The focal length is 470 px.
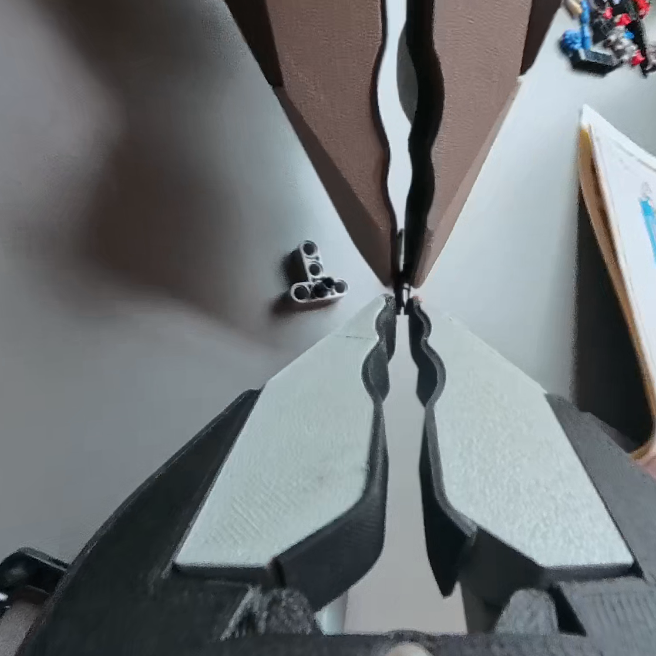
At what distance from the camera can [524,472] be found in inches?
2.87

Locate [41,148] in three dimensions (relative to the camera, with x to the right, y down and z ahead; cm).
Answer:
(-8.4, -5.4, 16.3)

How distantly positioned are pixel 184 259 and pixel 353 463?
0.114m

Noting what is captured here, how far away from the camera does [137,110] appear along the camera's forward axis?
0.177 metres

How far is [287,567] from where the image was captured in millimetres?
65

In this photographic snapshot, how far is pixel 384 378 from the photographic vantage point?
4.46 inches

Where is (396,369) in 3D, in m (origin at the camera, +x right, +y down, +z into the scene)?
(0.030, 0.017, 0.190)

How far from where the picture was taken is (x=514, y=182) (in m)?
0.242

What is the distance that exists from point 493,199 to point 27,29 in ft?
0.620

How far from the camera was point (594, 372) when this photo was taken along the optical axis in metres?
0.231

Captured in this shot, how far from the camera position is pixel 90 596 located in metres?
0.065

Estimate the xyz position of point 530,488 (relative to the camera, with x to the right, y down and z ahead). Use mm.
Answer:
(32, 26, 70)

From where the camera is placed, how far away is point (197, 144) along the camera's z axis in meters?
0.182

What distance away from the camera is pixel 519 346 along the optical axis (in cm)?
21.6
